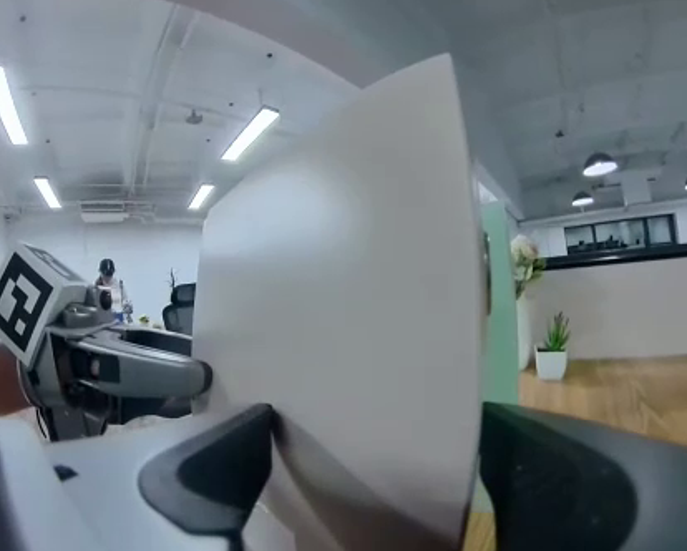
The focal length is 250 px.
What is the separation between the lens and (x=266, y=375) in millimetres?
100

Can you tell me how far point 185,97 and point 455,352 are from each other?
3.840 metres

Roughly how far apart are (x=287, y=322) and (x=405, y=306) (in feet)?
0.161

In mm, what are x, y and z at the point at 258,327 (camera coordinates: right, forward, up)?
(-37, 106, -23)

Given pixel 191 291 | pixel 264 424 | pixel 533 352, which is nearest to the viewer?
pixel 264 424

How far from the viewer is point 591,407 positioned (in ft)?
0.899

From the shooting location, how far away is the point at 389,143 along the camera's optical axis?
7.2 centimetres

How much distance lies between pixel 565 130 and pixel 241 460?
17.805 feet

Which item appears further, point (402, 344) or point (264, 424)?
point (264, 424)

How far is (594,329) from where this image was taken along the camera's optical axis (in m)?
0.420

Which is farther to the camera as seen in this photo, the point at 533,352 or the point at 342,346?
the point at 533,352

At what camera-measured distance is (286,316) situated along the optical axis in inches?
3.70

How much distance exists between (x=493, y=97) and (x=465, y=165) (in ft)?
13.546

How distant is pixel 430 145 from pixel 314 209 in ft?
0.148

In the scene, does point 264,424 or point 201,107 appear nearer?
point 264,424

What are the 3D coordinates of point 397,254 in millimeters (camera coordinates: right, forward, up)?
(14, 66, 6)

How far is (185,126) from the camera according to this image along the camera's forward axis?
298.7 cm

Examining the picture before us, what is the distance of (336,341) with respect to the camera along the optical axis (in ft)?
0.247

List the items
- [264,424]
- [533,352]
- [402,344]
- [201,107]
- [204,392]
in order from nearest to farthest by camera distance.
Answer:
[402,344] → [264,424] → [204,392] → [533,352] → [201,107]

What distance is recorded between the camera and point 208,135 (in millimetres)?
3292

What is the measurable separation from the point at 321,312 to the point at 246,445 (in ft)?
0.161

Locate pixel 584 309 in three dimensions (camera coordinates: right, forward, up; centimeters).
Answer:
(57.6, 43.8, -8.0)

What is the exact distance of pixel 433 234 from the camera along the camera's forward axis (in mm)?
61
